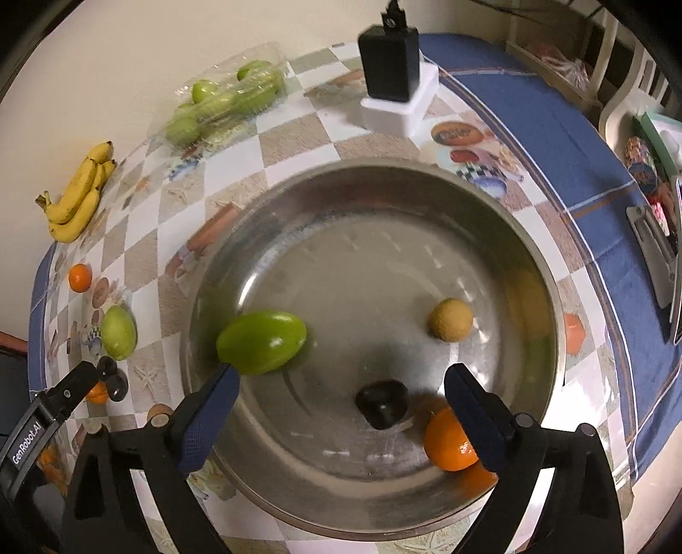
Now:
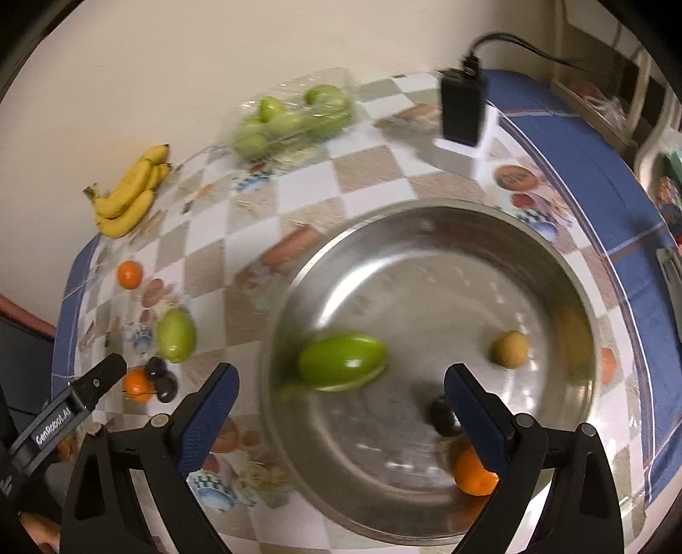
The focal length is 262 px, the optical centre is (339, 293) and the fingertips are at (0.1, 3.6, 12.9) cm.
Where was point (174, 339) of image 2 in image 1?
[115, 336]
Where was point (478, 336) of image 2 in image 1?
[412, 306]
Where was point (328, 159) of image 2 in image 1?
[255, 134]
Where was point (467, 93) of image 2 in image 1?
[389, 46]
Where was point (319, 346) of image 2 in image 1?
[236, 327]
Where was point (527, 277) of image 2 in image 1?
[468, 238]
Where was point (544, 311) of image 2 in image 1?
[490, 275]
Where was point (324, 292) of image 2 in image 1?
[241, 270]
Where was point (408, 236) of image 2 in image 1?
[328, 202]
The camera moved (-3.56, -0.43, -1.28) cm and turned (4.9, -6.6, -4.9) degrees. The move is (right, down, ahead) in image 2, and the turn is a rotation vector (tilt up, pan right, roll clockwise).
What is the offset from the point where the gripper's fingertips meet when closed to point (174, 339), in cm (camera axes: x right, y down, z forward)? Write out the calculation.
Same point in image 1: (115, 336)
Lens distortion: too large to triangulate
Depth ≈ 20.0 cm
Right of the camera ≈ -15.0 cm
Down from the camera ≈ 4.2 cm
From the fingertips = (right, down, depth) - fingertips = (-15.0, 4.2, 20.0) - (0.1, 3.6, 12.9) = (-15.1, 0.6, 7.1) cm
Between the fingers? no
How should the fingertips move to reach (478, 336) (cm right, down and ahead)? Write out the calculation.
Same point in image 1: (412, 306)
Lens distortion: too large to triangulate
Depth ≈ 16.5 cm
Right of the camera ≈ 9.8 cm
Down from the camera ≈ 3.0 cm
From the fingertips = (right, down, depth) - fingertips = (9.8, 3.0, 16.5) - (0.1, 3.6, 12.9) = (9.7, -0.6, 3.6) cm
Between the fingers? no
